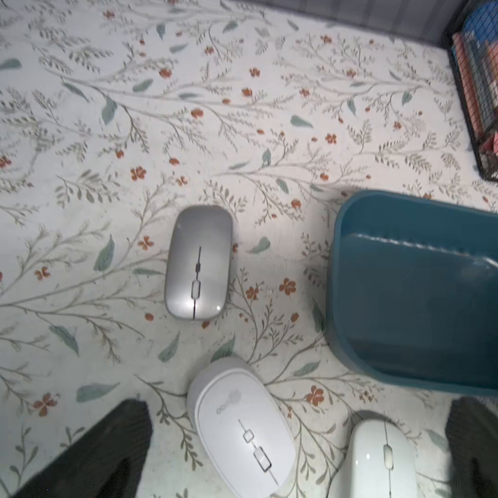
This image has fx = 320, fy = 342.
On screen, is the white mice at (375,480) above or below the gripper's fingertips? below
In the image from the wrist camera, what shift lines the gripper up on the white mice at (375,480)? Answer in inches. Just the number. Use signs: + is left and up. (-2.4, -6.8)
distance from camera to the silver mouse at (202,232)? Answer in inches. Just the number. 11.8
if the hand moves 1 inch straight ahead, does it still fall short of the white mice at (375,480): yes
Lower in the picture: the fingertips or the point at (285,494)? the point at (285,494)
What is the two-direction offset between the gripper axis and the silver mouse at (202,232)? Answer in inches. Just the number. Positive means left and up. (3.4, -1.8)
